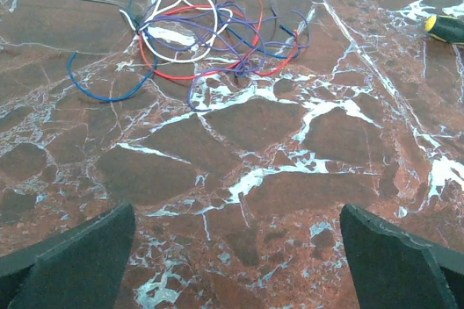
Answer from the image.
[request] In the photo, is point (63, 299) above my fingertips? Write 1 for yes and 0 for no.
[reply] 0
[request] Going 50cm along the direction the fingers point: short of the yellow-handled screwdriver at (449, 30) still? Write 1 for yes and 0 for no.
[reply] 0
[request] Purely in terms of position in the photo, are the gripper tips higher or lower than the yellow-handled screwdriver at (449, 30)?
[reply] lower
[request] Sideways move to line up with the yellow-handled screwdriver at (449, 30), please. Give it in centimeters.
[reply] 24.1cm to the right
